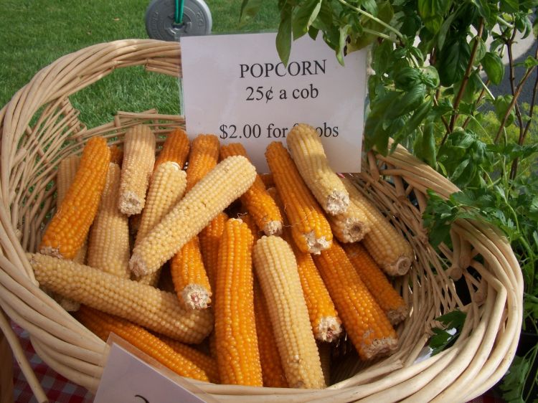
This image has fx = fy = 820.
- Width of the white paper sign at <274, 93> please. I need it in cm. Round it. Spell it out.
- twenty-one centimetres
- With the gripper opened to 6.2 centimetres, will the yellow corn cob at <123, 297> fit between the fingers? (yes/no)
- yes
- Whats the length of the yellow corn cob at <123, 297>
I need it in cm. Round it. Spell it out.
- nineteen centimetres
